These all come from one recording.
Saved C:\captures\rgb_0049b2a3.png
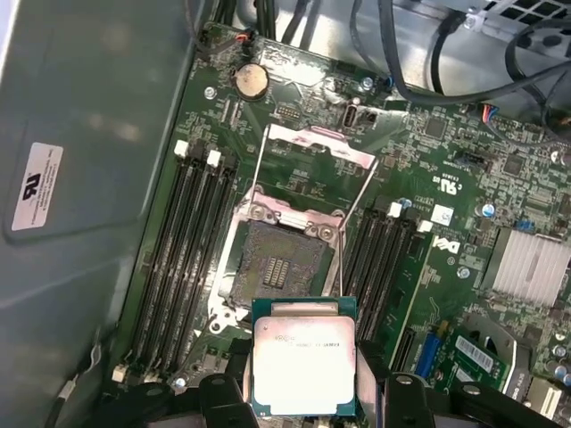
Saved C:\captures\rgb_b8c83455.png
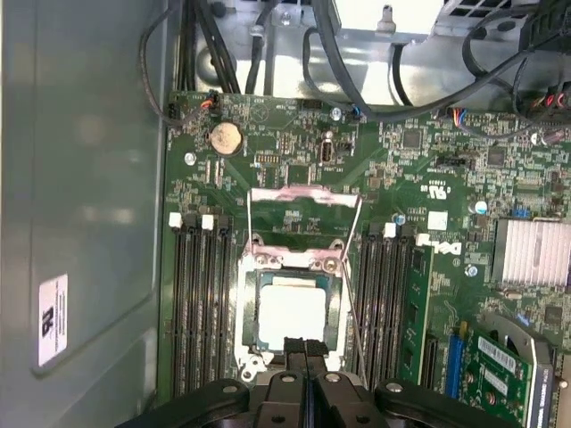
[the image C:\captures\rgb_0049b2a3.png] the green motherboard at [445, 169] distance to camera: 233 mm
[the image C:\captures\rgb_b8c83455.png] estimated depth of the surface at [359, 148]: 236 mm
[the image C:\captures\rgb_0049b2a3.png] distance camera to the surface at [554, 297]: 233 mm
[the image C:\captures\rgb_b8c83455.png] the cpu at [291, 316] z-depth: 235 mm
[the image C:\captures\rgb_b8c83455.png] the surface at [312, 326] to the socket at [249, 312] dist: 44 mm
